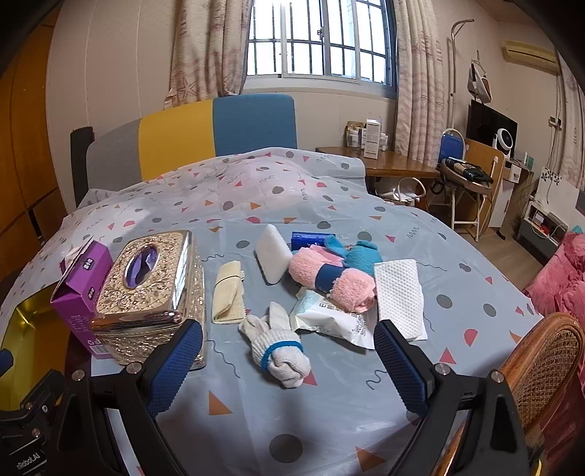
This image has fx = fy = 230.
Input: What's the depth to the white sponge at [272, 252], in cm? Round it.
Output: 36 cm.
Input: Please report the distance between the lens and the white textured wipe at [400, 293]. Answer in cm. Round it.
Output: 25 cm.
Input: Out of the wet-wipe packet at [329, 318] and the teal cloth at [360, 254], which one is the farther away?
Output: The teal cloth.
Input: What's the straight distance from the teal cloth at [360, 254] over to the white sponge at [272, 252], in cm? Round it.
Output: 14 cm.
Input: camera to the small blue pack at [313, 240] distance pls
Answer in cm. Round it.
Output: 37 cm.
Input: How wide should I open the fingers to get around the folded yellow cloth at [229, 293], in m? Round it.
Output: 0.04 m.
